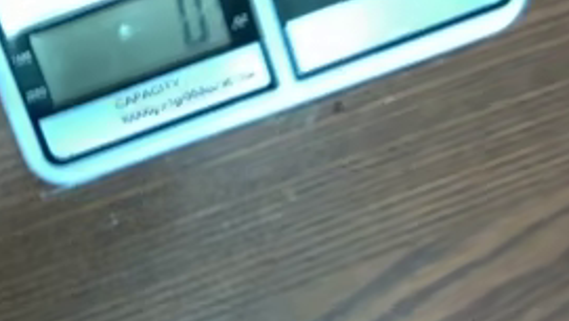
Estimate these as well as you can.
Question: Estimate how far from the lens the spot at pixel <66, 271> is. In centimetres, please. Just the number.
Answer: 19.9

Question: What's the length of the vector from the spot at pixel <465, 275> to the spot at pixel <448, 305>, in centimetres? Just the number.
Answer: 1.1

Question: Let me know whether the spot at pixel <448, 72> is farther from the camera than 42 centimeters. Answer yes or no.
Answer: no

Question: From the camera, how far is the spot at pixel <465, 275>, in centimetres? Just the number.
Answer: 23.1

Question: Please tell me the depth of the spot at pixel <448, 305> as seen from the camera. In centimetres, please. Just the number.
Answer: 23.0

